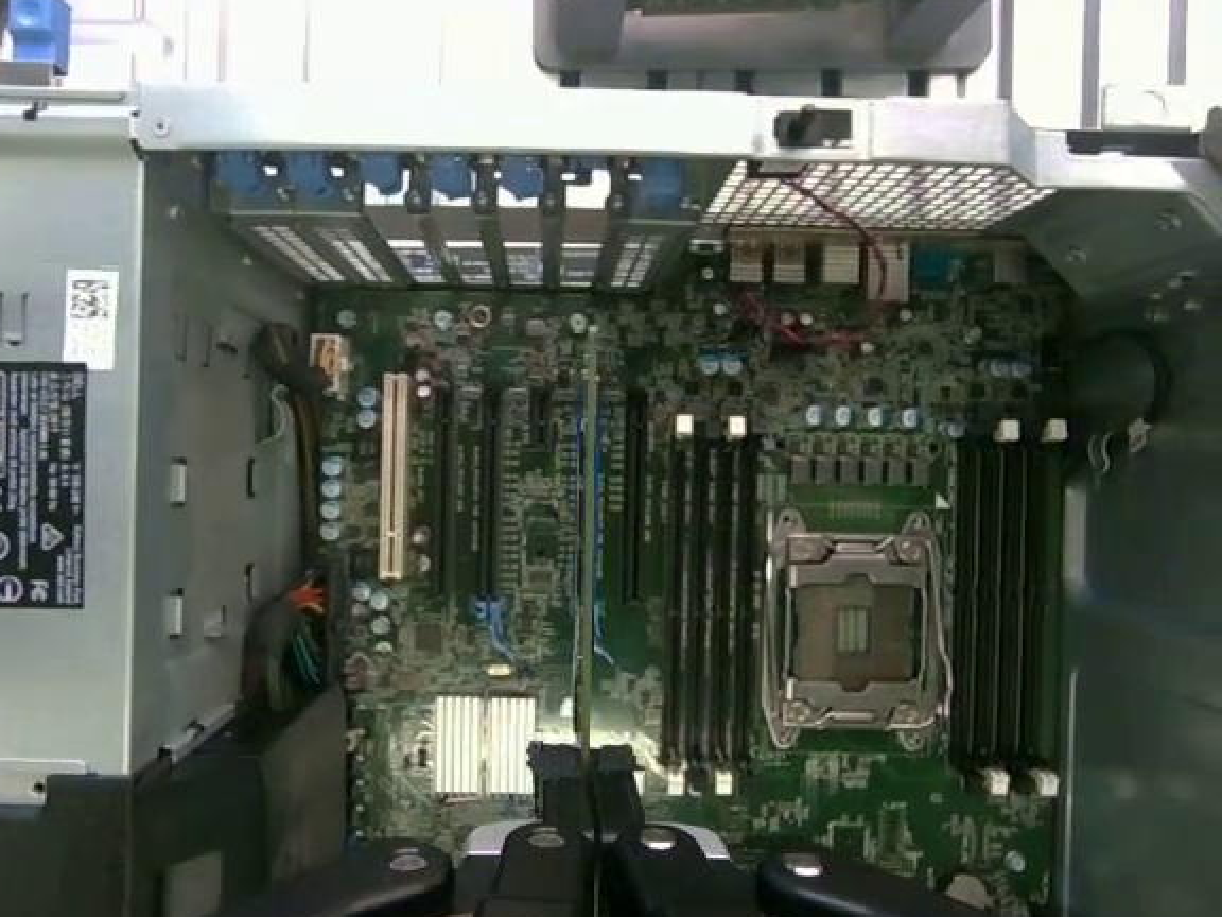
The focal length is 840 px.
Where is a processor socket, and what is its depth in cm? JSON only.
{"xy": [856, 654], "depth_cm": 35.8}
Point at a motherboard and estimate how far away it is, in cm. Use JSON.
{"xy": [724, 525], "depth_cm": 36.0}
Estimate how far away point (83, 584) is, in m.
0.22
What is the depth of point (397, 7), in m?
0.38
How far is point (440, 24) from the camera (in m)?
0.38
